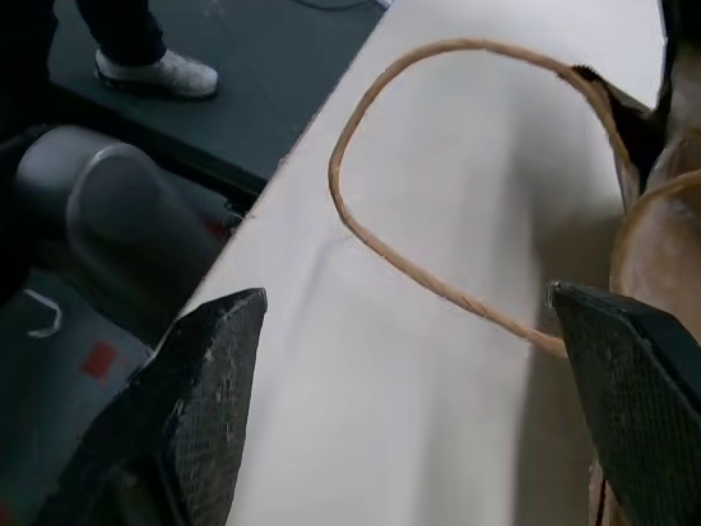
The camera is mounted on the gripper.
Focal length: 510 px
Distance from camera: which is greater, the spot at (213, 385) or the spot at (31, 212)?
spot at (31, 212)

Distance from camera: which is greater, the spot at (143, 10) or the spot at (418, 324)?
spot at (143, 10)

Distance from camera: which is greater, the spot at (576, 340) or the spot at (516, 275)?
spot at (516, 275)

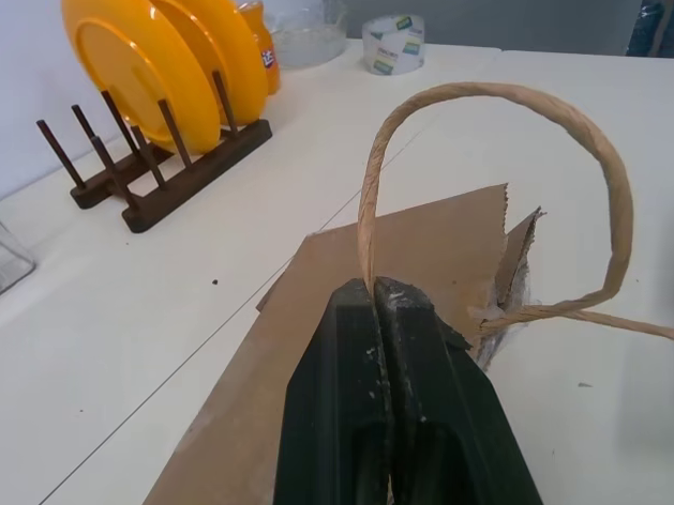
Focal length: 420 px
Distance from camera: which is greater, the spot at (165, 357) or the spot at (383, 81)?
spot at (383, 81)

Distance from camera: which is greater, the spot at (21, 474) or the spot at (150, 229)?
spot at (150, 229)

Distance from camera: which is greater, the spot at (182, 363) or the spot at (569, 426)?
spot at (182, 363)

